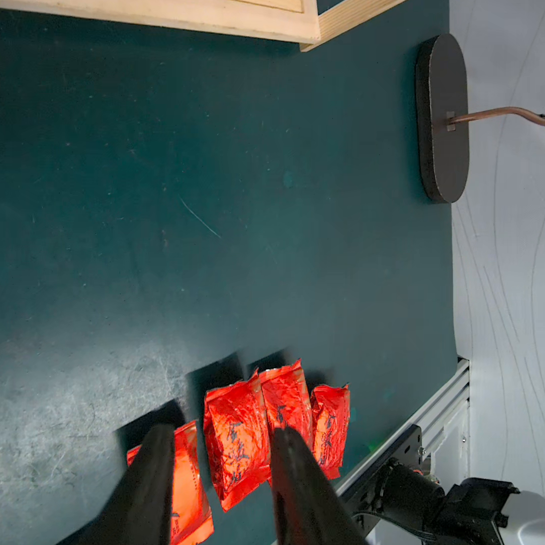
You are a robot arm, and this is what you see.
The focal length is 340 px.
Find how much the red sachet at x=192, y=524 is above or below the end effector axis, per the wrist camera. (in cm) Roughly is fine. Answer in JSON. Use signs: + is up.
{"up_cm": -19}

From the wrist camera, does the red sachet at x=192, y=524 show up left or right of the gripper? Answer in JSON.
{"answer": "left"}

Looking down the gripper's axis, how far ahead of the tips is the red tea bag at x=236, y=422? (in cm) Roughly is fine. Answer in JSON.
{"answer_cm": 12}

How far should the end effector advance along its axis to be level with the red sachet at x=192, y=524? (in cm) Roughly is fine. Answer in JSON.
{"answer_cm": 8}

